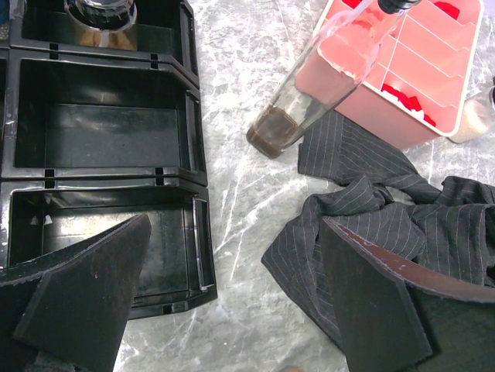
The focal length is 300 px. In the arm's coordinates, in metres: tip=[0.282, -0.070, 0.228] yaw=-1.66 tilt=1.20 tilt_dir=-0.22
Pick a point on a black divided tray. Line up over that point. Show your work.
Black divided tray: at (40, 22)
Where the gripper would land: (185, 255)
Gap right in the image ≈ -0.177 m
Gap up in the image ≈ 0.237 m
Image right, in the arm's axes = (cos(yaw), sin(yaw)) = (cos(-1.66), sin(-1.66)) = (-0.089, -0.996)
Image up, in the arm's axes = (-sin(yaw), cos(yaw)) = (0.996, -0.089)
Move = gap right × image right + gap up × image up = -0.177 × (-0.089, -0.996) + 0.237 × (0.996, -0.089) = (0.252, 0.155) m
Goal = tip + move = (0.282, -0.070) + (0.252, 0.155) = (0.534, 0.085) m
Distance to move = √(0.252² + 0.155²) = 0.296 m
Lined up before moving (within 0.02 m)? 0.296 ≥ 0.02, so no
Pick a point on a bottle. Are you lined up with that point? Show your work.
Bottle: at (337, 60)
Where the gripper would land: (185, 255)
Gap right in the image ≈ 0.085 m
Gap up in the image ≈ 0.135 m
Image right, in the arm's axes = (cos(yaw), sin(yaw)) = (cos(-1.66), sin(-1.66)) = (-0.089, -0.996)
Image up, in the arm's axes = (-sin(yaw), cos(yaw)) = (0.996, -0.089)
Move = gap right × image right + gap up × image up = 0.085 × (-0.089, -0.996) + 0.135 × (0.996, -0.089) = (0.127, -0.097) m
Goal = tip + move = (0.282, -0.070) + (0.127, -0.097) = (0.409, -0.167) m
Distance to move = √(0.127² + (-0.097)²) = 0.160 m
Lined up (within 0.02 m)? 0.160 ≥ 0.02, so no
